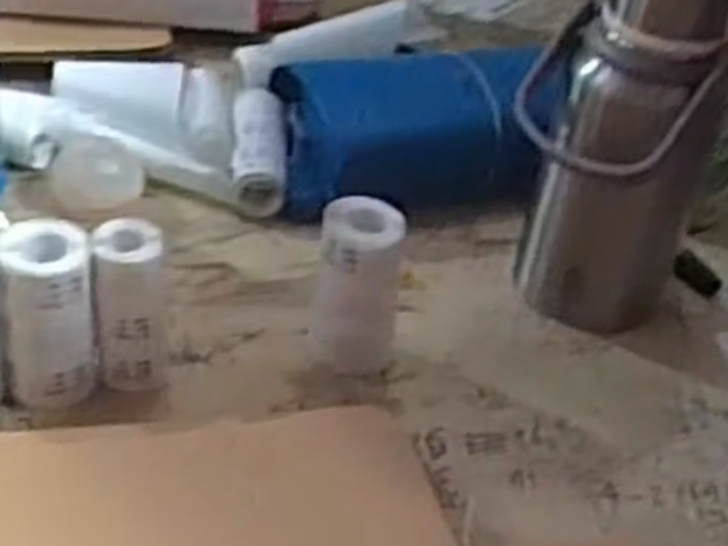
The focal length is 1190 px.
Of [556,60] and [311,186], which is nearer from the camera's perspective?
[556,60]

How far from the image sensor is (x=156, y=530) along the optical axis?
58.4 cm

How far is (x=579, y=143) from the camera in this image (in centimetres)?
72.9

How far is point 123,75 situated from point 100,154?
0.376 feet

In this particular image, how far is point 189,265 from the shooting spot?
0.807 m

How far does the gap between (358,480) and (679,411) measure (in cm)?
23.7

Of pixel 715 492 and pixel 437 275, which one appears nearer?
pixel 715 492

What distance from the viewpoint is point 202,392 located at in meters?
0.704

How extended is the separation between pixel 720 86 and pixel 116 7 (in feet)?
1.928

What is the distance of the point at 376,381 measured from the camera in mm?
724

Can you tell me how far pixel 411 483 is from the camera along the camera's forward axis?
601mm

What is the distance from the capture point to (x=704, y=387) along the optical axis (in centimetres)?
76.3

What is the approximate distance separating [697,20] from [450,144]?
0.232 m

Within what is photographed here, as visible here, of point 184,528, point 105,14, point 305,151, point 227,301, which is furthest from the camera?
point 105,14

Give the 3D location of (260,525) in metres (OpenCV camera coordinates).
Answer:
(-0.052, 0.127, 0.590)

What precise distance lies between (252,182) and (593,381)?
280 mm

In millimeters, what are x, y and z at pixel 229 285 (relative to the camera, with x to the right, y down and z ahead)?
(-89, 8, 784)

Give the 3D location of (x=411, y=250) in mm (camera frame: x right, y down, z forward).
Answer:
(33, -15, 845)

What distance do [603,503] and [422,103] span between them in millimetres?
337

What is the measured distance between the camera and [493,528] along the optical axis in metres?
0.657

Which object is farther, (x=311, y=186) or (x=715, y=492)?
(x=311, y=186)

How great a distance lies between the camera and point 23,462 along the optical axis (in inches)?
22.94

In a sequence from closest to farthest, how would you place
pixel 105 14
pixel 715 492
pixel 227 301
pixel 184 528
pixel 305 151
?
pixel 184 528 < pixel 715 492 < pixel 227 301 < pixel 305 151 < pixel 105 14
